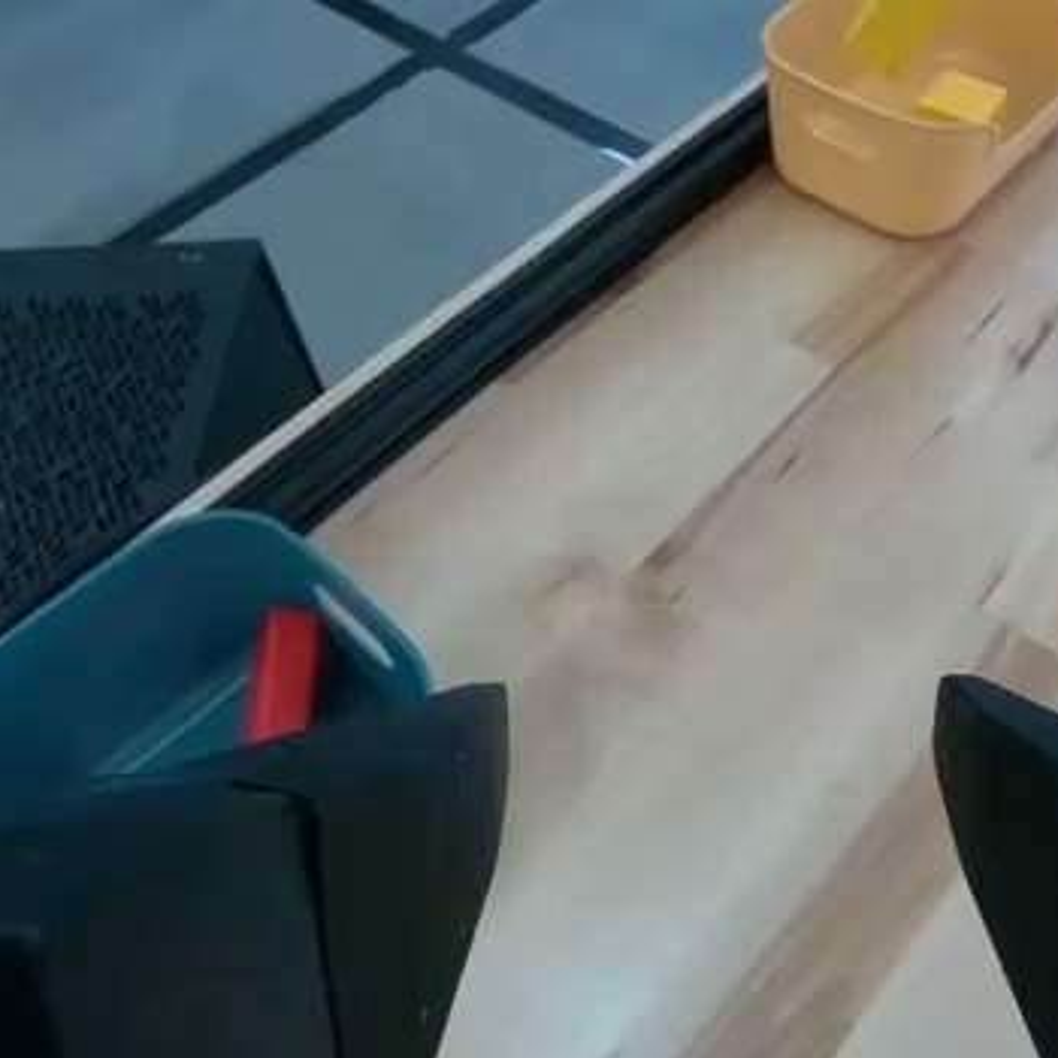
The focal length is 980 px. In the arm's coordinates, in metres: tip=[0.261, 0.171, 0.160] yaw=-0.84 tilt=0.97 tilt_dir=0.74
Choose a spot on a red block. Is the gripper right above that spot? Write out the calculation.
Red block: pixel (282, 672)
Where the gripper would land: (682, 1023)
Error right in the picture ≈ -0.108 m
Error up in the picture ≈ 0.083 m
Picture right, in the arm's axes = (cos(yaw), sin(yaw)) = (cos(-0.84), sin(-0.84)) = (0.667, -0.745)
Picture up, in the arm's axes = (-sin(yaw), cos(yaw)) = (0.745, 0.667)
Move = error right × picture right + error up × picture up = -0.108 × (0.667, -0.745) + 0.083 × (0.745, 0.667) = (-0.010, 0.136) m
Goal = tip + move = (0.261, 0.171) + (-0.010, 0.136) = (0.251, 0.307) m
Length of the move = √((-0.010)² + 0.136²) = 0.136 m
Lined up (within 0.02 m)? 0.136 ≥ 0.02, so no
